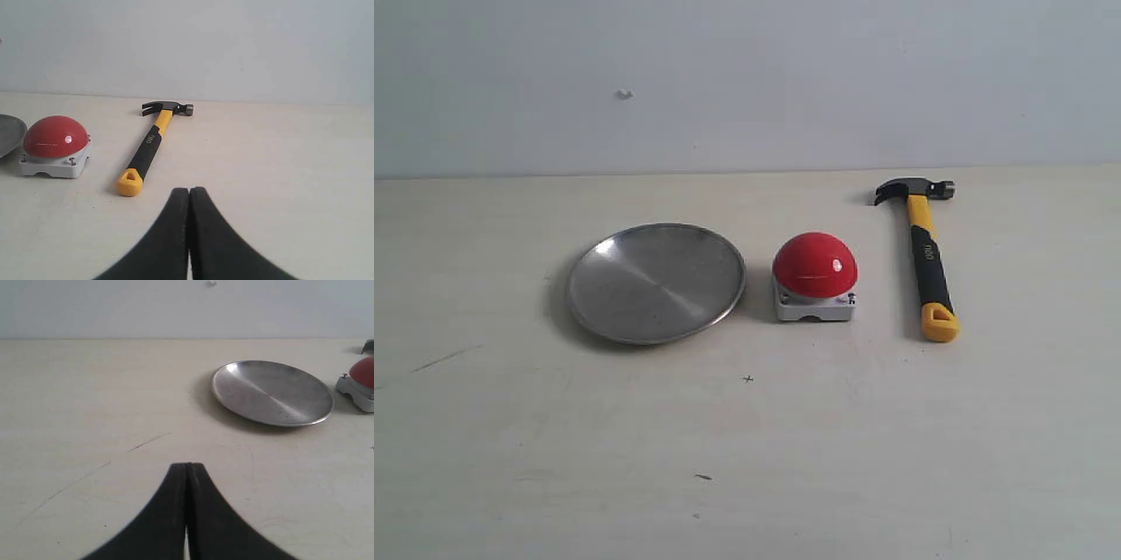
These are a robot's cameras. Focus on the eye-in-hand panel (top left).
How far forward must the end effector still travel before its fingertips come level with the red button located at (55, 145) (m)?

0.250 meters

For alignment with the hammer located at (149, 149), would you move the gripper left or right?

left

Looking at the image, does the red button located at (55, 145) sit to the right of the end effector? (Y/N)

N

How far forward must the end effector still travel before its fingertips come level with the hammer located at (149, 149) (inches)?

12.0 inches

